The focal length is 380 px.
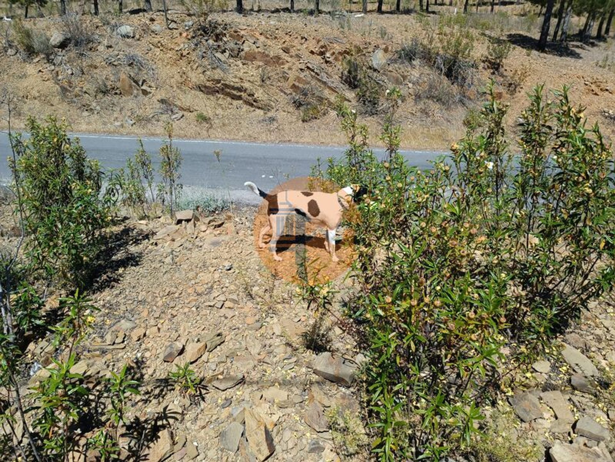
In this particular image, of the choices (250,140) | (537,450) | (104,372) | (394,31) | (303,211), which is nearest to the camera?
(537,450)

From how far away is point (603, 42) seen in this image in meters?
27.9

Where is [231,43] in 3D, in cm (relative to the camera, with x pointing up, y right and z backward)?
(949, -388, -1909)

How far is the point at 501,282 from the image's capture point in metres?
3.28

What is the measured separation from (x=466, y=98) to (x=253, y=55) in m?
11.0

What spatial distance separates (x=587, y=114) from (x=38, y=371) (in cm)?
2338

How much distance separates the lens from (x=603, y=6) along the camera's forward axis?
86.0 feet

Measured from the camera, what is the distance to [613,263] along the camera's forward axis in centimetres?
414

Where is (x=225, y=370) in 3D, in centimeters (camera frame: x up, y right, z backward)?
(-159, -93, -429)

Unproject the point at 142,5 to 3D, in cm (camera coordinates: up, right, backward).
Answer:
(1547, -1136, -2581)

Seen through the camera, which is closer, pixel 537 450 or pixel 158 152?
pixel 537 450

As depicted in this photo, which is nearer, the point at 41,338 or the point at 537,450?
the point at 537,450

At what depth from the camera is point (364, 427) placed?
3660 millimetres

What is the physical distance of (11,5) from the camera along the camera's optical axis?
2969cm

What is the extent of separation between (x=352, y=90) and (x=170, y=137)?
13049mm

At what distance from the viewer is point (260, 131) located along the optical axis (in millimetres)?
16297

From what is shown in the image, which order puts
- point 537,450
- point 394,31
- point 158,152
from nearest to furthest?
1. point 537,450
2. point 158,152
3. point 394,31

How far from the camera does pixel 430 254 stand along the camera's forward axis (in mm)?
3408

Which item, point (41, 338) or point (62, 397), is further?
point (41, 338)

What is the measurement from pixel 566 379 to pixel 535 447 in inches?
44.4

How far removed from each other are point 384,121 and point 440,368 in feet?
48.7

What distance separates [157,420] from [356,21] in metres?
24.3

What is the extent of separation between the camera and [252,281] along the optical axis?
5.74 meters
